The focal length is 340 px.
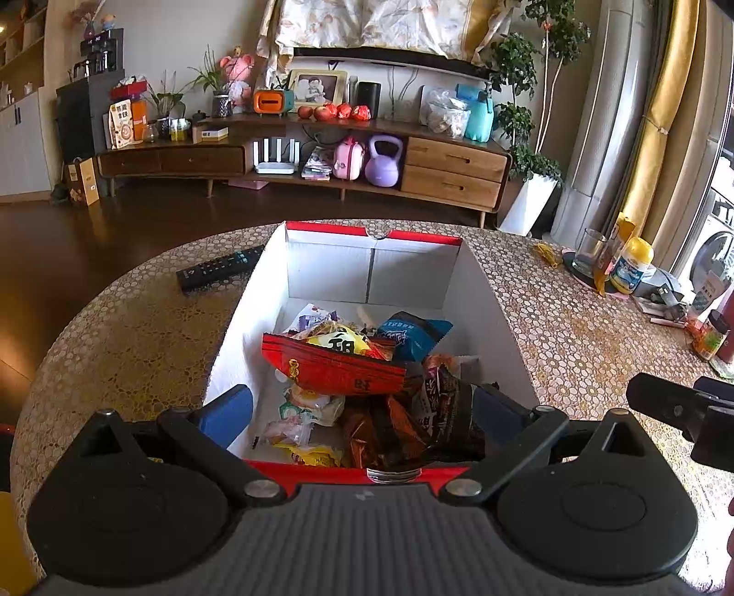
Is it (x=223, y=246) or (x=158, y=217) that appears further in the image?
(x=158, y=217)

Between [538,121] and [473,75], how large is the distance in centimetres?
40.8

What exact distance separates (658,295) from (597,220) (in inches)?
46.69

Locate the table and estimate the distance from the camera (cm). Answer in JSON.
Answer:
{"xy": [115, 330], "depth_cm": 34.5}

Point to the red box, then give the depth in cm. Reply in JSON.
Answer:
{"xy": [374, 239], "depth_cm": 37.3}

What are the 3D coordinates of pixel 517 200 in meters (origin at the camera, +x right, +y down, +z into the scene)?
(0.771, -0.536, 1.554)

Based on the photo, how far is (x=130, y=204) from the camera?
167.3 centimetres

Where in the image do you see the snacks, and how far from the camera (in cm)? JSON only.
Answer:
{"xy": [363, 376], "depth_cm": 23.3}

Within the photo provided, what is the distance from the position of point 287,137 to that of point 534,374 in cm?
173.2

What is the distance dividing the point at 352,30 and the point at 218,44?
805 millimetres

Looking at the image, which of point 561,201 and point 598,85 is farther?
point 561,201

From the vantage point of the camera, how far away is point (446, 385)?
25.3cm

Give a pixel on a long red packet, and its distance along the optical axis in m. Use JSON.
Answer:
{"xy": [335, 367], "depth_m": 0.237}

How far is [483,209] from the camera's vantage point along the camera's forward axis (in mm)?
1622

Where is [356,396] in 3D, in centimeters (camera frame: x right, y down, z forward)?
(-0.6, 7.1, 26.8)

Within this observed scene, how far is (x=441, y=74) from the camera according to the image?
149.9 centimetres

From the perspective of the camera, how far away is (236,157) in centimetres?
160.7

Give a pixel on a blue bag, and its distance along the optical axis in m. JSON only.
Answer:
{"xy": [413, 337], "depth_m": 0.321}

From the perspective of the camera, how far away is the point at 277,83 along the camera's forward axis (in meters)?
1.510

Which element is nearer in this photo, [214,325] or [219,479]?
[219,479]

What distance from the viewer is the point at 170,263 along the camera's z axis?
1.515 ft

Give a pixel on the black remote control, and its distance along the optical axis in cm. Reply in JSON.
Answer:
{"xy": [220, 274], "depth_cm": 43.6}

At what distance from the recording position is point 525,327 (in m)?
0.433
